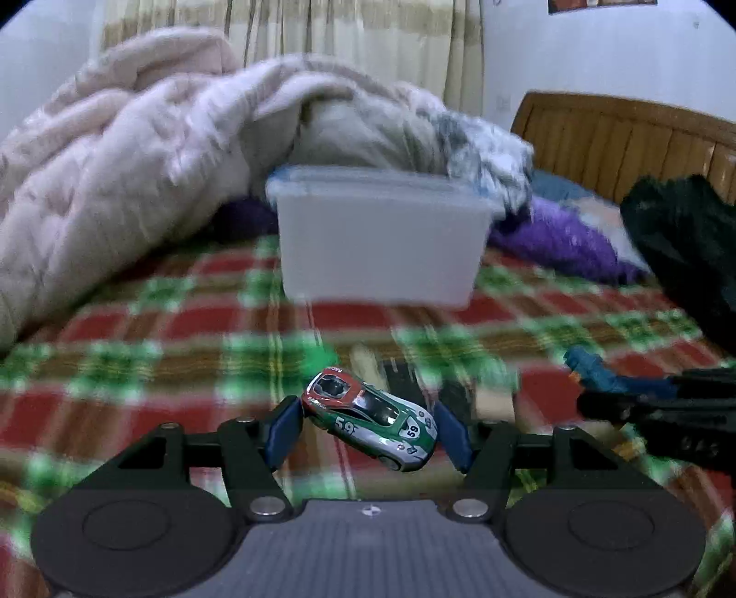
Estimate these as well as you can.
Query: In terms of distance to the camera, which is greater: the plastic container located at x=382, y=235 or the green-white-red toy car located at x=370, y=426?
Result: plastic container
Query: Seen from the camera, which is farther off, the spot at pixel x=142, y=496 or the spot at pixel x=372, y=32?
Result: spot at pixel x=372, y=32
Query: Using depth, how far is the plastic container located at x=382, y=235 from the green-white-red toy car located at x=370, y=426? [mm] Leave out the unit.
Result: 279
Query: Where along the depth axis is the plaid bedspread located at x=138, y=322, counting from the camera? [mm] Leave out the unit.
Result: 353
